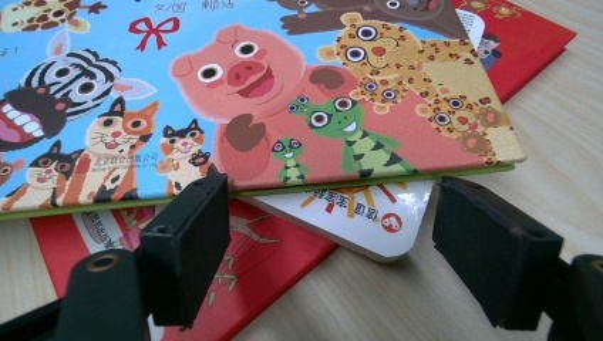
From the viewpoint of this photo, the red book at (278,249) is 11.0 cm away.
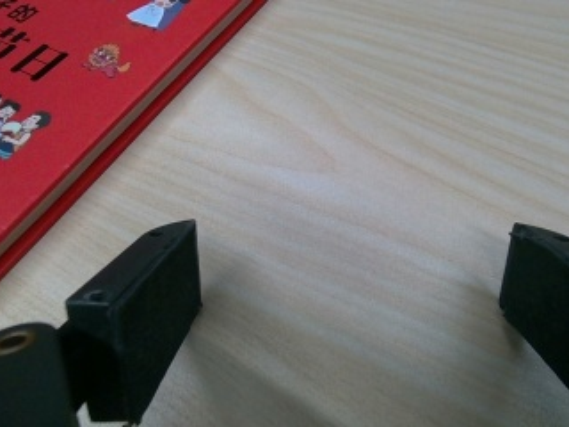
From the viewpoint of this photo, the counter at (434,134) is 12.6 cm away.
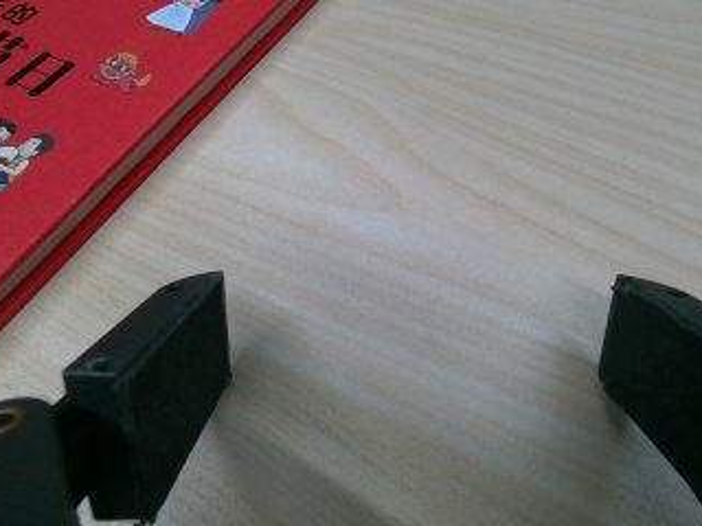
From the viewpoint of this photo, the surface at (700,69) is 14.4 cm away.
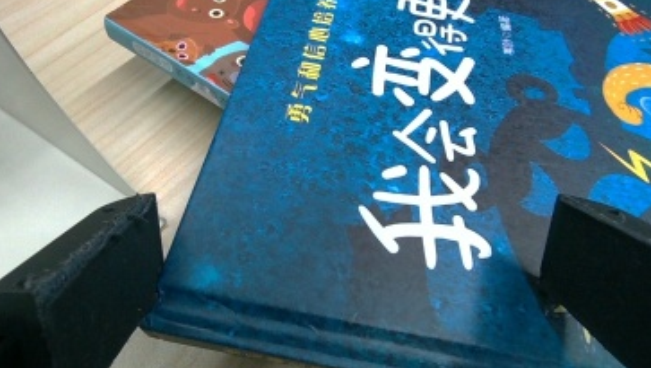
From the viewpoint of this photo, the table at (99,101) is 16.7 cm away.
